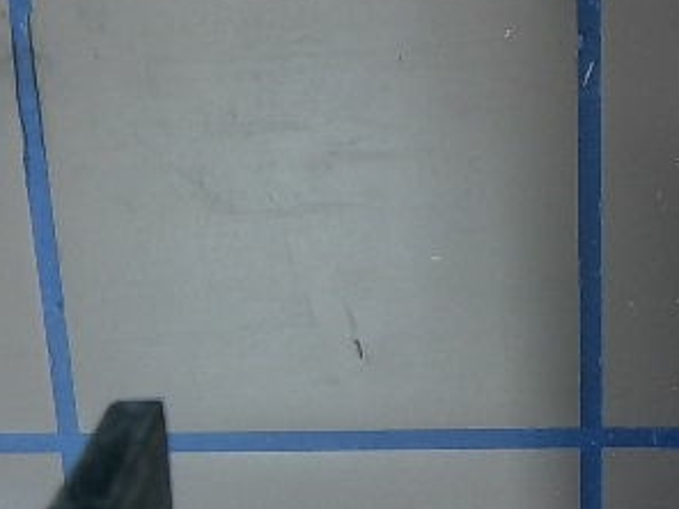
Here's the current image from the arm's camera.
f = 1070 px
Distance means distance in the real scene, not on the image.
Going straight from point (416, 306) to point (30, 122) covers 18.2 centimetres.
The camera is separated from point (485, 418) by 47.8 centimetres.
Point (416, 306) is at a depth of 46.6 centimetres.
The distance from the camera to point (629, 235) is 44.5 centimetres.
